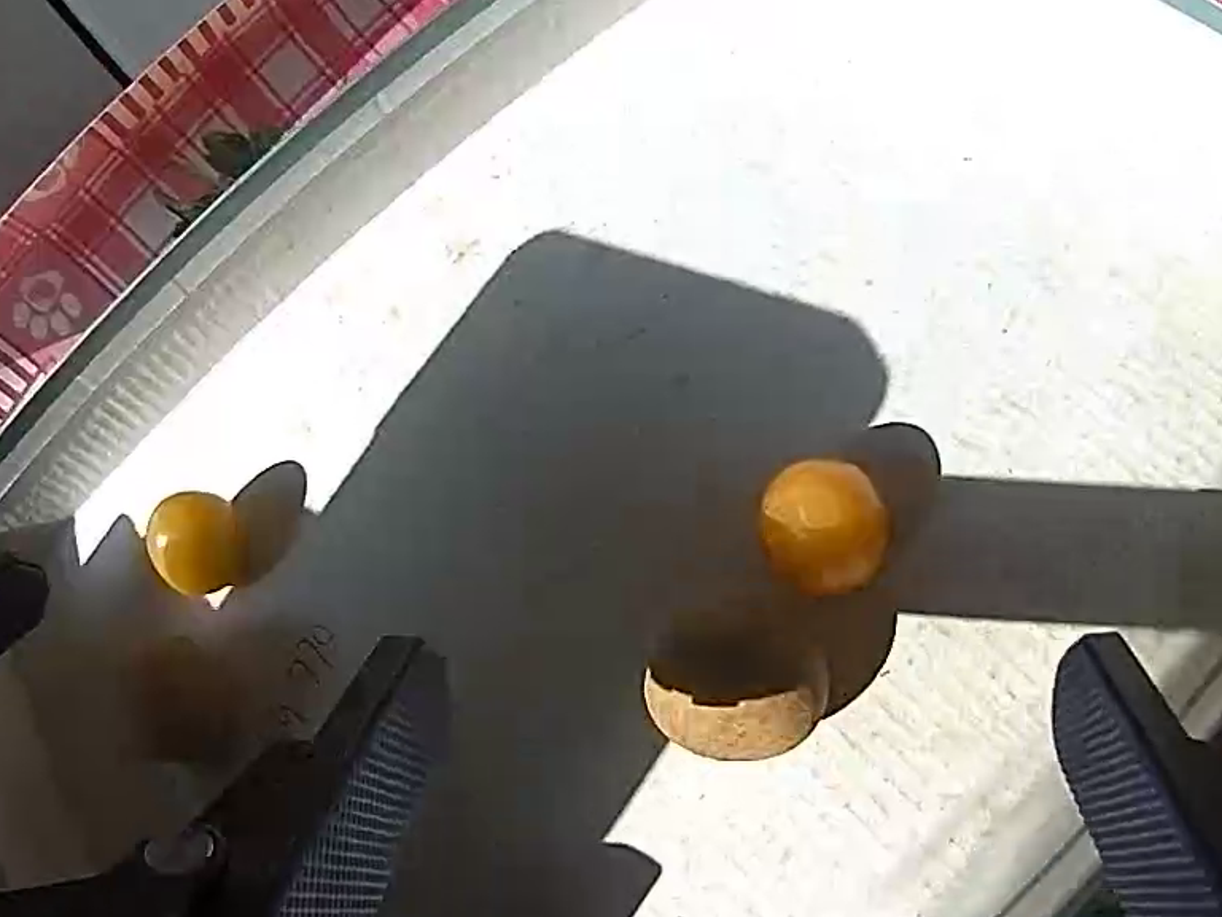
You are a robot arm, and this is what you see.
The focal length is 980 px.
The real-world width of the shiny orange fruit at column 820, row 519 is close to 21 mm.
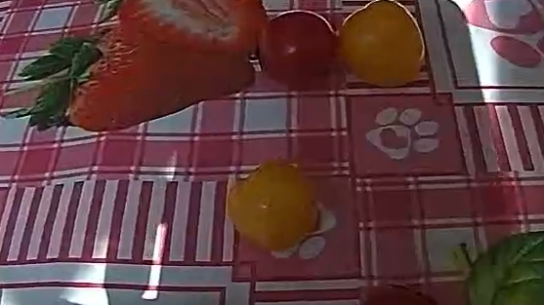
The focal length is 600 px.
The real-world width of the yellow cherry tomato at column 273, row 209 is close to 20 mm.
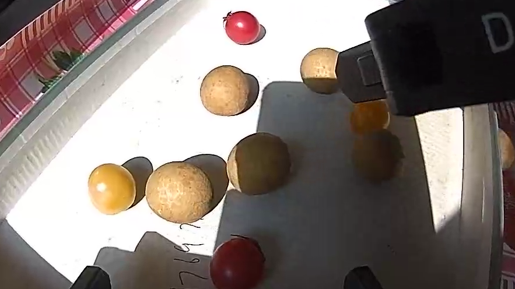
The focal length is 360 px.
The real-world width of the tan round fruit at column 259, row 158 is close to 26 mm.
